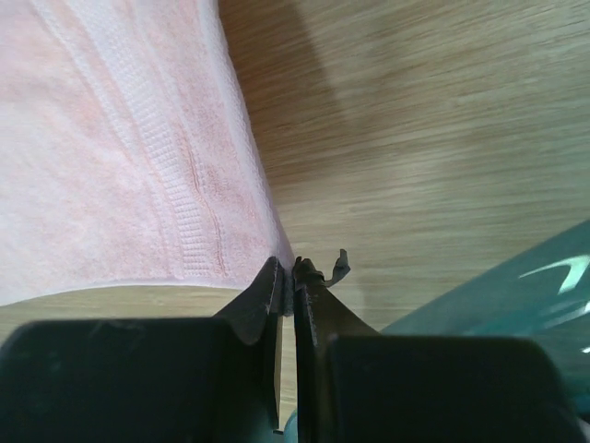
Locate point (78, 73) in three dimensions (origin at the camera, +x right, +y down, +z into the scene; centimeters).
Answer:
(-12.9, -8.7, 21.1)

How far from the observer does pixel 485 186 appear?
0.544 ft

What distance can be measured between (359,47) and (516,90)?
6.5cm

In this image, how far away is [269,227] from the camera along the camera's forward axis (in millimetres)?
170

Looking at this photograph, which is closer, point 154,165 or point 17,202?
point 154,165

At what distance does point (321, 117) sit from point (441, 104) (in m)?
0.054

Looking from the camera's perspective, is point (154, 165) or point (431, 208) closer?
point (431, 208)

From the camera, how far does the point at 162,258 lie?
27.5 centimetres

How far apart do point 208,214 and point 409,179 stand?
12.3 cm

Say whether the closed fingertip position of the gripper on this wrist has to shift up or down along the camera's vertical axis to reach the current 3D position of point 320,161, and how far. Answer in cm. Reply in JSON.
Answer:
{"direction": "up", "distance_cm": 4.9}

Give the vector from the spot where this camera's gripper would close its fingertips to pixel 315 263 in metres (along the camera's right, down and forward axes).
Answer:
(0.015, 0.009, 0.081)

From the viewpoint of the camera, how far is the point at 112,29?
0.187 meters

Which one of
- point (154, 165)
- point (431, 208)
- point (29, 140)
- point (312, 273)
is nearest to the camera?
point (312, 273)

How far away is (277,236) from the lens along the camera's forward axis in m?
0.166

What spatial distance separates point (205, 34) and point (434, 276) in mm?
173

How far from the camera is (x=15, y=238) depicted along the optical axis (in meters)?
0.361

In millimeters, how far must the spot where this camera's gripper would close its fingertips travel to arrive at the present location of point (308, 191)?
64

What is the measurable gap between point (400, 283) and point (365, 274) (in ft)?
0.070

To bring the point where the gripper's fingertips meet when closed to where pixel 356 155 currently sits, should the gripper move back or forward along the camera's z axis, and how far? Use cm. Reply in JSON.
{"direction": "forward", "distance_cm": 3.0}

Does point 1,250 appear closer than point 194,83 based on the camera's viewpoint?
No

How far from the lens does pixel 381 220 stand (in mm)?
196

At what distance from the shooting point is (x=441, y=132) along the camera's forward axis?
15.9 cm

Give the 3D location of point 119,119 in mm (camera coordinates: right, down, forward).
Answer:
(-108, -62, 219)

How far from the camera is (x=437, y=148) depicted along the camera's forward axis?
6.45 inches

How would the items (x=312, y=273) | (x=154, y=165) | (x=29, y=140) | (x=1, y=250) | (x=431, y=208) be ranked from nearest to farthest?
(x=312, y=273) → (x=431, y=208) → (x=154, y=165) → (x=29, y=140) → (x=1, y=250)

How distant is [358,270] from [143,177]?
0.500 ft

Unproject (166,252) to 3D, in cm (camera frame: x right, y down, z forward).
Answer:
(-9.7, 2.3, 26.8)
